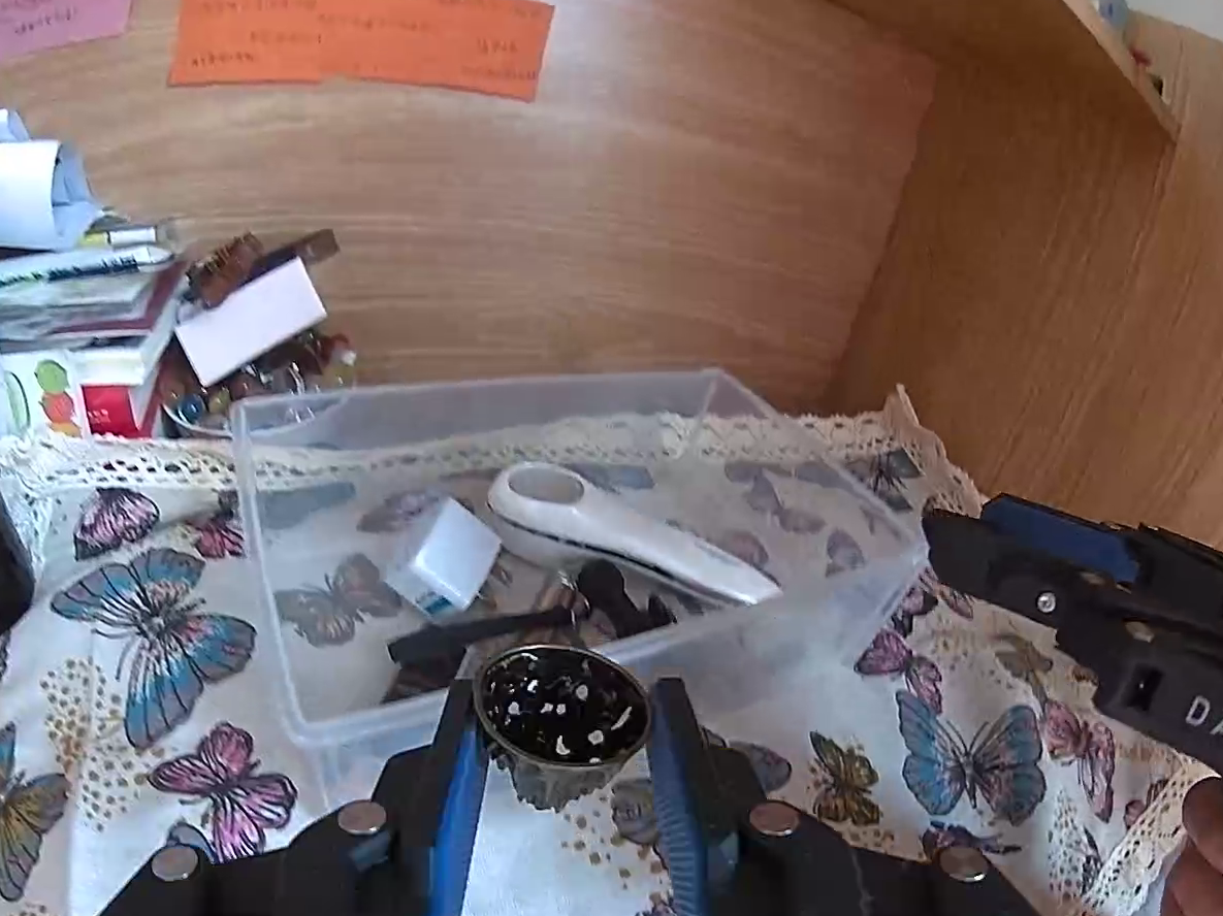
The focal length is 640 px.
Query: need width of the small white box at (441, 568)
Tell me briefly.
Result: roughly 3.4 cm
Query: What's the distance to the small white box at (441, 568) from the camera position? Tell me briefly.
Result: 22.7 cm, roughly.
